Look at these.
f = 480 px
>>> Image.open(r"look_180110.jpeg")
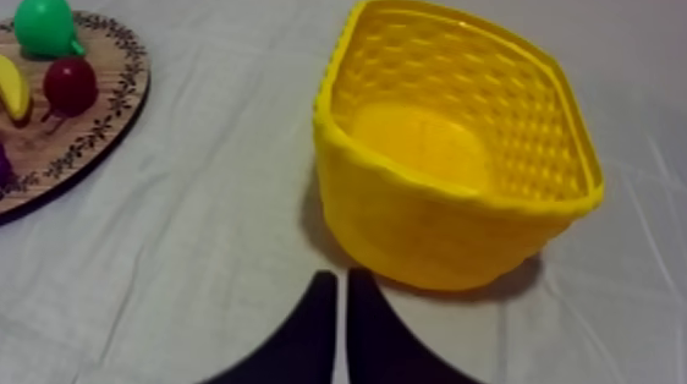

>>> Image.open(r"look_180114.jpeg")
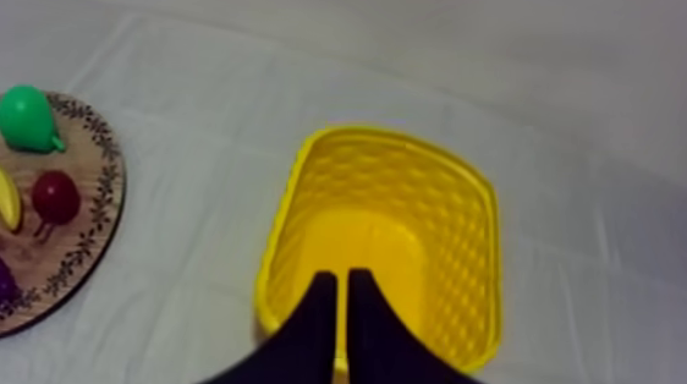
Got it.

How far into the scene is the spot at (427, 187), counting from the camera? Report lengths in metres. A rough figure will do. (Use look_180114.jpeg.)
0.45 meters
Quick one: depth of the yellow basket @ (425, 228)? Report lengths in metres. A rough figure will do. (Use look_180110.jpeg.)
0.25 meters
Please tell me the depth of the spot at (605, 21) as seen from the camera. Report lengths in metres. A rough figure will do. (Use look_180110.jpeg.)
0.55 meters
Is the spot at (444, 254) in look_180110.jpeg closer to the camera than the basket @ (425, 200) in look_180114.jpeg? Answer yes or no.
yes
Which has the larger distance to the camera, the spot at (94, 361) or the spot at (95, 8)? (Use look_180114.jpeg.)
the spot at (95, 8)
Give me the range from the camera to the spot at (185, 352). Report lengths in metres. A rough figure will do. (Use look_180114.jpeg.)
0.36 meters
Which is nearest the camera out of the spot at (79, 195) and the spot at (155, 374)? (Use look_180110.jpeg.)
the spot at (155, 374)
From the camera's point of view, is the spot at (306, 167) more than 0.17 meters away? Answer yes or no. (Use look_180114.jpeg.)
yes
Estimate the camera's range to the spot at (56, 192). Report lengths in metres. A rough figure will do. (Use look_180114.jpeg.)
0.38 meters
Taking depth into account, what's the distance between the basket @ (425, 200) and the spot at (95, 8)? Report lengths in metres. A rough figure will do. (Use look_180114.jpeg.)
0.55 meters
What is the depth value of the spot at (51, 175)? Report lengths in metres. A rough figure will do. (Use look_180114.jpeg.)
0.38 meters
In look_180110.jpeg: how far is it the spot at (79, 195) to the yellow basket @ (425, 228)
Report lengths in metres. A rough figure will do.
0.24 meters
